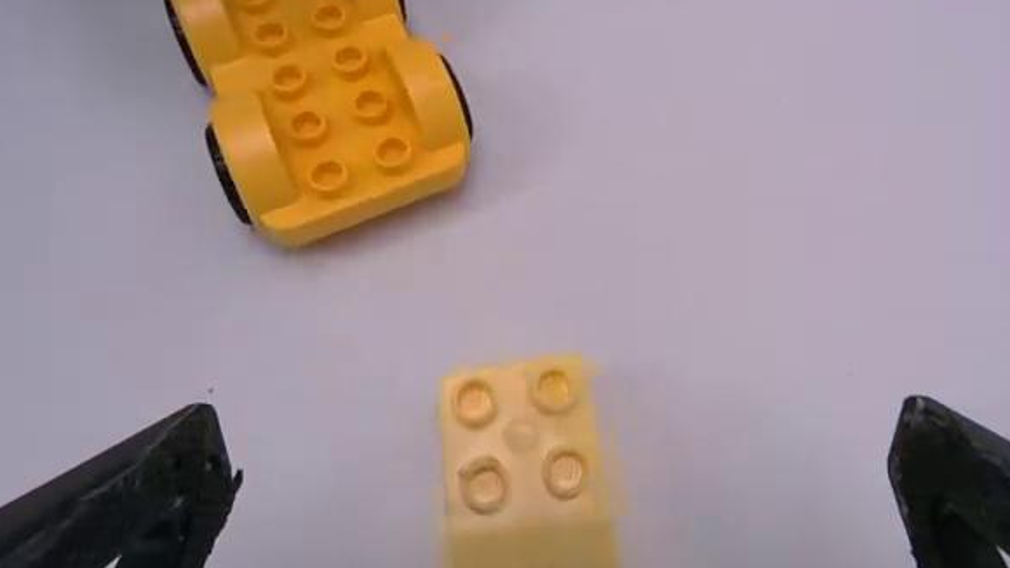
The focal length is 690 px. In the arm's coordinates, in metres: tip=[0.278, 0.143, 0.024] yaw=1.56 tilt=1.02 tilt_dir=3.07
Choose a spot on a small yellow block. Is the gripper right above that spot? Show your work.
Small yellow block: pixel (528, 497)
Where the gripper would land: (541, 485)
Gap right in the picture ≈ -0.003 m
Gap up in the picture ≈ -0.002 m
Picture right, in the arm's axes = (cos(yaw), sin(yaw)) = (cos(1.56), sin(1.56)) = (0.011, 1.000)
Picture up, in the arm's axes = (-sin(yaw), cos(yaw)) = (-1.000, 0.011)
Move = gap right × picture right + gap up × picture up = -0.003 × (0.011, 1.000) + (-0.002) × (-1.000, 0.011) = (0.002, -0.003) m
New position = tip + move = (0.278, 0.143) + (0.002, -0.003) = (0.280, 0.140) m
Distance to move = √(0.002² + (-0.003)²) = 0.004 m
Lined up (within 0.02 m)? 0.004 < 0.02, so yes
